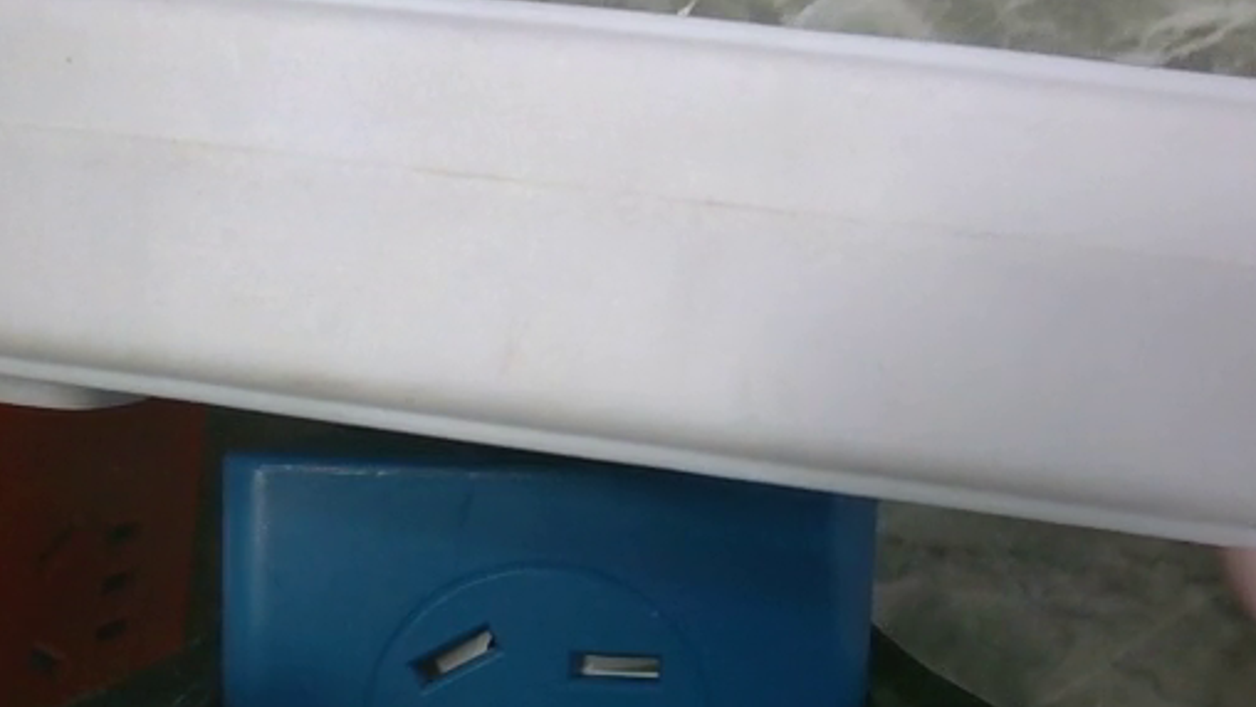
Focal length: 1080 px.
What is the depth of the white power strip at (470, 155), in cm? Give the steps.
Actual span ≈ 3.3 cm
Edges: (439, 434), (488, 0)
Apparent span = √((488 - 439)² + (434 - 0)²) = 437 px
Distance from the camera = focal length · actual span / apparent span = 1080 · 3.3 / 437 = 8.2 cm
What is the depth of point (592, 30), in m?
0.080
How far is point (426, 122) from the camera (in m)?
0.081
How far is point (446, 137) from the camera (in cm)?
8.1
